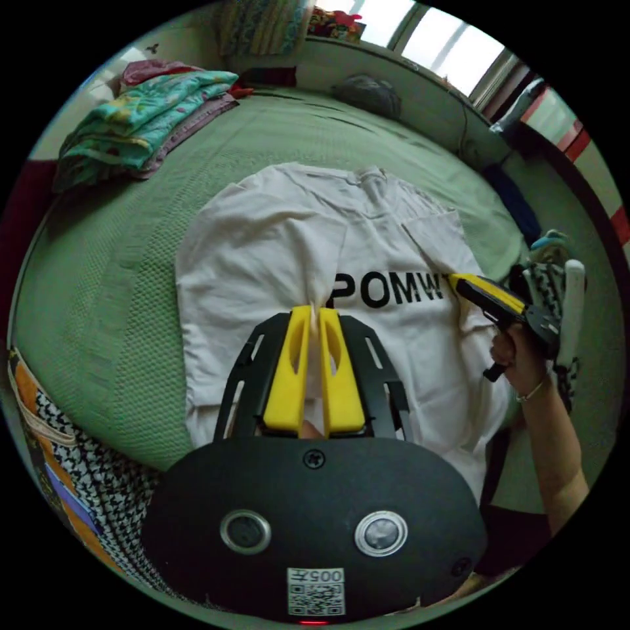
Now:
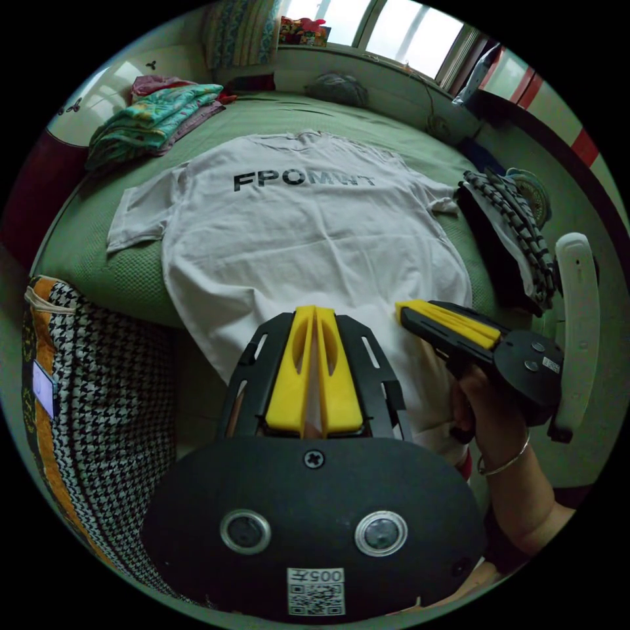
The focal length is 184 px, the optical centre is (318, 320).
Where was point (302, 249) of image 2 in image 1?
hidden
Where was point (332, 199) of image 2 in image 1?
[421, 335]
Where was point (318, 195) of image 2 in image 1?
[407, 330]
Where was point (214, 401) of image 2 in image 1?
hidden
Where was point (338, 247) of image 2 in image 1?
[422, 415]
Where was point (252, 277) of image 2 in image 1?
hidden
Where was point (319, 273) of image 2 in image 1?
hidden
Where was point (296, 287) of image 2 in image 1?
hidden
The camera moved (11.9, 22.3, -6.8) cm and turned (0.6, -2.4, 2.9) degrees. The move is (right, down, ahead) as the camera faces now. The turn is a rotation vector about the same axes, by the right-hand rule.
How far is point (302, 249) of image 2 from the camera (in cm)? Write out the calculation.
Same point in image 1: hidden, so can't triangulate
Depth by eye ≈ 24.8 cm
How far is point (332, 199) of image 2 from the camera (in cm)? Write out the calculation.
Same point in image 1: (421, 335)
Lens distortion: too large to triangulate
Depth by eye ≈ 28.0 cm
